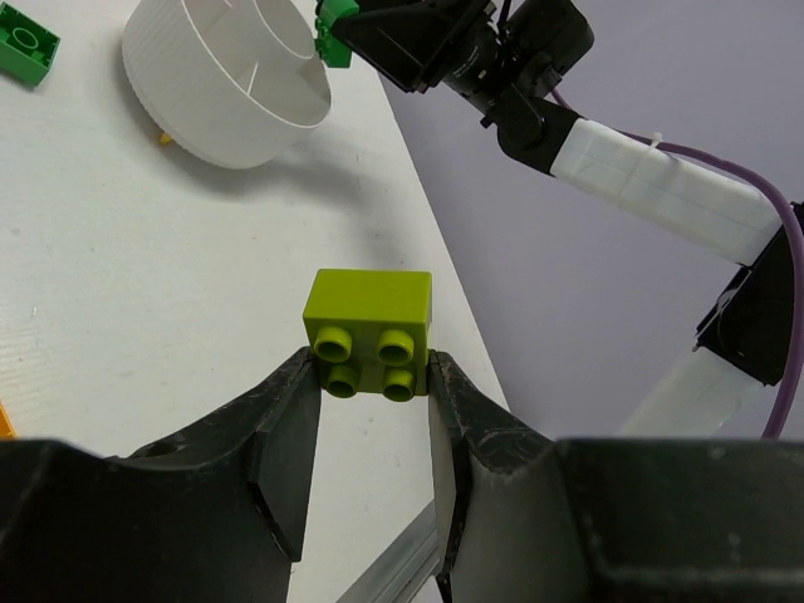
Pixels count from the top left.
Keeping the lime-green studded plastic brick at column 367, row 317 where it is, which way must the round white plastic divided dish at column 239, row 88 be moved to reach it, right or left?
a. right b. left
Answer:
a
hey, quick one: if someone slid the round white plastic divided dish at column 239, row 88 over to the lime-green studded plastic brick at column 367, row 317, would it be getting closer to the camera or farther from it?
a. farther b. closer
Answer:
b
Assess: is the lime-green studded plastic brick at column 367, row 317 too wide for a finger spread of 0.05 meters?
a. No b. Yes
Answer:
a
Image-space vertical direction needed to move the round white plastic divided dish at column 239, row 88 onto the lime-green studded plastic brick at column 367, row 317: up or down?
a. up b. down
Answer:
b
